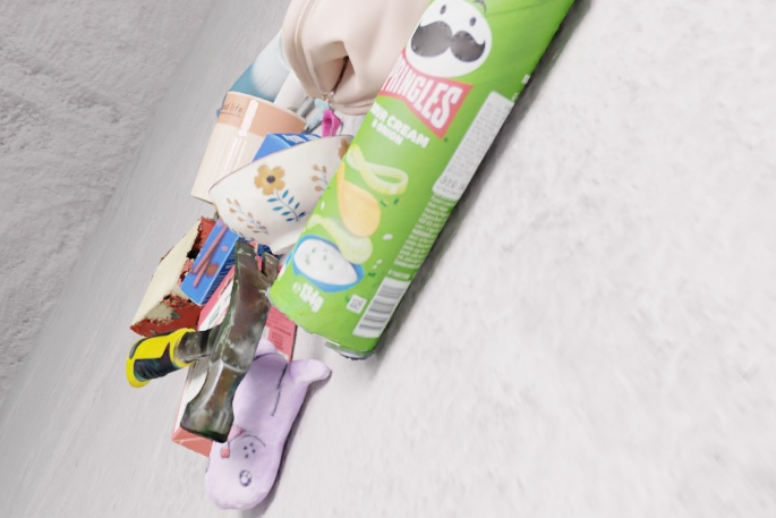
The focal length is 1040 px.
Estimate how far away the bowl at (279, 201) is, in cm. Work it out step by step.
Endpoints: (340, 135), (274, 253)
Physical span: about 9.7 cm
Span in the image = sqrt((340 - 274)^2 + (253 - 135)^2) = 135 px
Distance = focal length * physical span / span in the image = 1040 * 9.7 / 135 = 74.7 cm
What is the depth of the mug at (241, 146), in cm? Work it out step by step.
Endpoints: (248, 95), (209, 202)
Physical span: about 11.1 cm
Span in the image = sqrt((248 - 209)^2 + (202 - 95)^2) = 114 px
Distance = focal length * physical span / span in the image = 1040 * 11.1 / 114 = 101.3 cm
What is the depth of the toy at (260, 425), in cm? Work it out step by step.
Endpoints: (295, 359), (221, 508)
Physical span: about 10.5 cm
Span in the image = sqrt((295 - 221)^2 + (508 - 359)^2) = 166 px
Distance = focal length * physical span / span in the image = 1040 * 10.5 / 166 = 65.8 cm
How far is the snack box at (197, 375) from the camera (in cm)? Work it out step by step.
Endpoints: (260, 249), (202, 455)
Physical span: about 16.1 cm
Span in the image = sqrt((260 - 202)^2 + (455 - 249)^2) = 214 px
Distance = focal length * physical span / span in the image = 1040 * 16.1 / 214 = 78.2 cm
